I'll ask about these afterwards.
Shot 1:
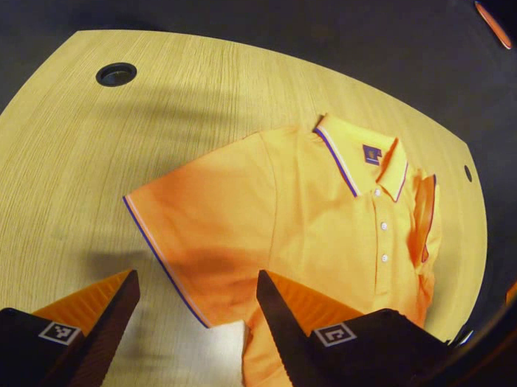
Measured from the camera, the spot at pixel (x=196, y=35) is 12 inches away.
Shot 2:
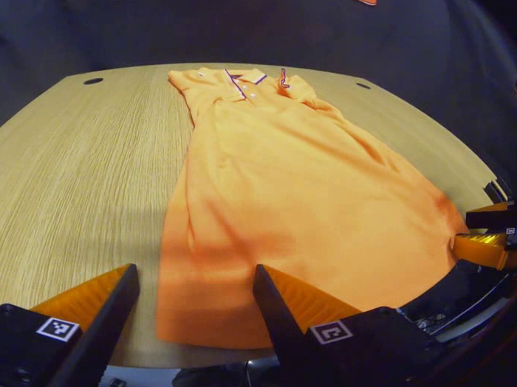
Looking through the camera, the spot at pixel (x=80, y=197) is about 7 inches away.
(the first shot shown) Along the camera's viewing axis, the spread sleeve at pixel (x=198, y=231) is 8 inches out.
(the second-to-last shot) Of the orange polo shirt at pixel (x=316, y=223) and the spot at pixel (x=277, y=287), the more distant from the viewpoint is the orange polo shirt at pixel (x=316, y=223).
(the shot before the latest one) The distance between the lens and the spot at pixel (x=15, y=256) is 5 inches.
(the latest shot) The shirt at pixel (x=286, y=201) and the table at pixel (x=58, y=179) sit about 10 inches from each other.
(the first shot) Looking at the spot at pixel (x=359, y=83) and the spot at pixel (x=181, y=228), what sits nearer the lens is the spot at pixel (x=181, y=228).
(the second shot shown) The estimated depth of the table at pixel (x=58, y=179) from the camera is 8 inches.
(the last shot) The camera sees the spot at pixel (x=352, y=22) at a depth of 23 inches.
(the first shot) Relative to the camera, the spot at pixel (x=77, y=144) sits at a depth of 7 inches.
